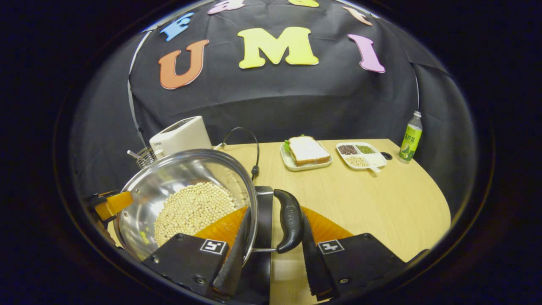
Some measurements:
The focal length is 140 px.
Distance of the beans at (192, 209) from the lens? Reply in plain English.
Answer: The beans at (192, 209) appear at a camera distance of 18 cm.
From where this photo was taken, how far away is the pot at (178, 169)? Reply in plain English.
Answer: Seen from the camera, the pot at (178, 169) lies at a depth of 22 cm.
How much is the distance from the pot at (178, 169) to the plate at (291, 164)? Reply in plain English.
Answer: Going straight from the pot at (178, 169) to the plate at (291, 164) covers 30 cm.
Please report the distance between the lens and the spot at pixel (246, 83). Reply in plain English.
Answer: The spot at pixel (246, 83) lies at roughly 50 cm from the camera.
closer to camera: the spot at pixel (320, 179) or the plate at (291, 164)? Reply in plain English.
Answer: Of the two, the spot at pixel (320, 179) and the plate at (291, 164), the one nearest the camera is the spot at pixel (320, 179).
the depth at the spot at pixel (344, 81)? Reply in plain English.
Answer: Judging by eye, the spot at pixel (344, 81) is 48 cm from the camera.
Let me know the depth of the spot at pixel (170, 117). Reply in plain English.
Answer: The distance from the camera to the spot at pixel (170, 117) is 51 cm.
